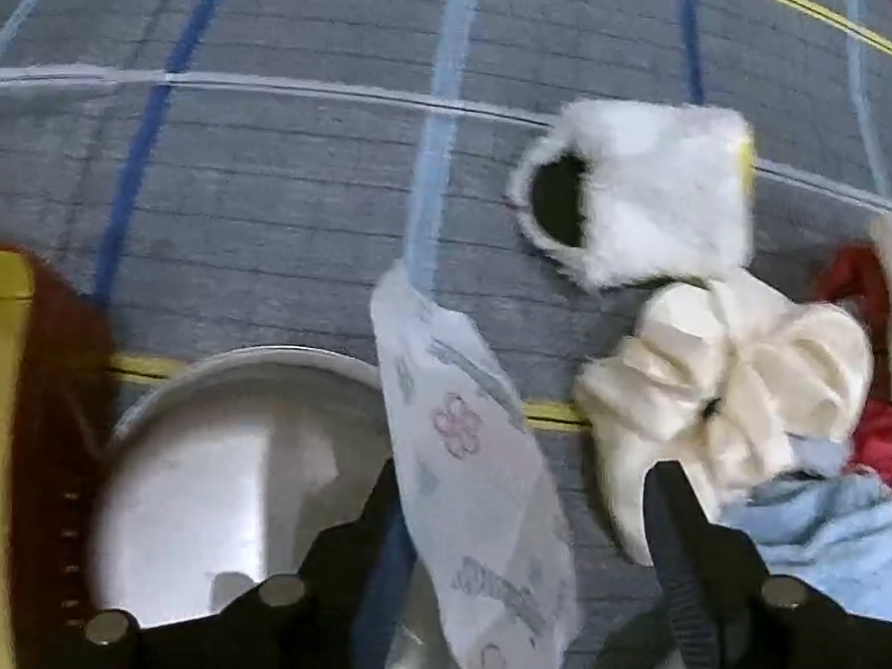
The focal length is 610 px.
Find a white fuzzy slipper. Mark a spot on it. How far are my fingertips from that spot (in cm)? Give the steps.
Where the fingertips would meet: at (529, 468), depth ~ 13.1 cm
White fuzzy slipper: at (643, 205), depth ~ 18.0 cm
Forward = object depth - fingertip depth = 18.0 - 13.1 = 4.9 cm
Right of the fingertips ~ 3.4 cm
Down from the fingertips ~ -6.6 cm
Straight-line distance = sqrt(forward**2 + right**2 + down**2) = sqrt(4.9**2 + 3.4**2 + (-6.6)**2) = 8.9 cm
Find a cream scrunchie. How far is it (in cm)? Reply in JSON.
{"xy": [728, 390], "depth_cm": 17.8}
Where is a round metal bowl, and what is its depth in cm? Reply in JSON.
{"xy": [224, 500], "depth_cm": 12.0}
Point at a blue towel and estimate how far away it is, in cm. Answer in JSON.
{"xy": [827, 519], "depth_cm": 15.9}
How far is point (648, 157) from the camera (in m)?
0.18
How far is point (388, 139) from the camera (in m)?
0.20
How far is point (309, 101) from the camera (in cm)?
20.0
